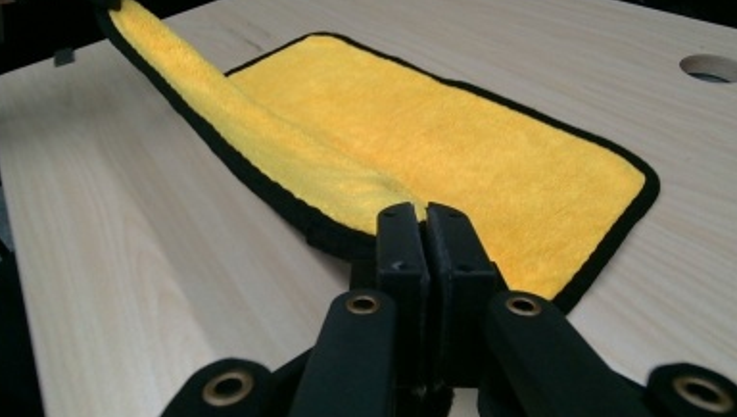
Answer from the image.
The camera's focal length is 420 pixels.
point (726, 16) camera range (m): 1.459
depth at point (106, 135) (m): 0.375
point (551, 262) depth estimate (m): 0.232
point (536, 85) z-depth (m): 0.357
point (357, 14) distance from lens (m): 0.505
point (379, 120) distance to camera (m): 0.342
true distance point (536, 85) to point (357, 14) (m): 0.252
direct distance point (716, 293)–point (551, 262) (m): 0.081
